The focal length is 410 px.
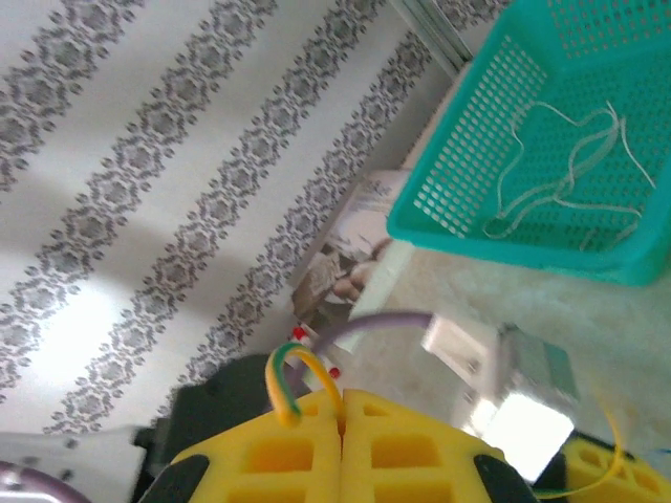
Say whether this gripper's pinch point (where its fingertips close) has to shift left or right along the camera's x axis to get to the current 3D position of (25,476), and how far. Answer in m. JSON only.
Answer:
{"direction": "left", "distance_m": 0.162}

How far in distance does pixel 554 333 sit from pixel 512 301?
5.6cm

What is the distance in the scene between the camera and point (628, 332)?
0.32 metres

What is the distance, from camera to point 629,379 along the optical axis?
0.30 metres

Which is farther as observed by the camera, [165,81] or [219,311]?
[219,311]

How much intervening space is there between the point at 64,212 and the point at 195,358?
0.30 metres

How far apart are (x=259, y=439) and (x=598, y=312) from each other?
363 millimetres

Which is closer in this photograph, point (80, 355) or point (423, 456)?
point (423, 456)

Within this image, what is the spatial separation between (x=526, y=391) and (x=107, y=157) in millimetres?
598

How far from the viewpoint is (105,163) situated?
564 mm

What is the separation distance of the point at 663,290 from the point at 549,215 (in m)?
0.13

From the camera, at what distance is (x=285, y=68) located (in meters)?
0.65

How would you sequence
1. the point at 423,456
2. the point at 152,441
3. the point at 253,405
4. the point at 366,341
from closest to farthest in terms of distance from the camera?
1. the point at 423,456
2. the point at 253,405
3. the point at 152,441
4. the point at 366,341

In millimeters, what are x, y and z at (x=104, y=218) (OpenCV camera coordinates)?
(-326, -53, 578)

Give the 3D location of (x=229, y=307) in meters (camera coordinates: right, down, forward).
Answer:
(-0.178, 0.086, 0.689)

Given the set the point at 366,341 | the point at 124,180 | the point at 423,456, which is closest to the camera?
the point at 423,456

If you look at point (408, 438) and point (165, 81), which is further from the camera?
point (165, 81)

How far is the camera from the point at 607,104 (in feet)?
1.43

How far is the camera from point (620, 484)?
0.587 ft

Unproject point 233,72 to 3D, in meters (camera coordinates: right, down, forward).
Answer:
(-0.153, -0.274, 0.613)

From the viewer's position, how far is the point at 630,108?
0.41m

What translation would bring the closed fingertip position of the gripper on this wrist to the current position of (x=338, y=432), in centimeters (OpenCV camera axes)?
(0.0, -0.5, -2.3)

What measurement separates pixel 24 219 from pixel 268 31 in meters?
0.43

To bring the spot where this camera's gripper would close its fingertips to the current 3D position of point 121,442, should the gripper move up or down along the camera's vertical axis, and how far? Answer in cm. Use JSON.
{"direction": "down", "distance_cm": 7.1}

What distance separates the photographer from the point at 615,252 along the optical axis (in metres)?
0.25

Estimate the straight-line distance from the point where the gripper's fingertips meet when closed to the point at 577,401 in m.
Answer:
0.09

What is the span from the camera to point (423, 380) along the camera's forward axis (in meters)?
0.44
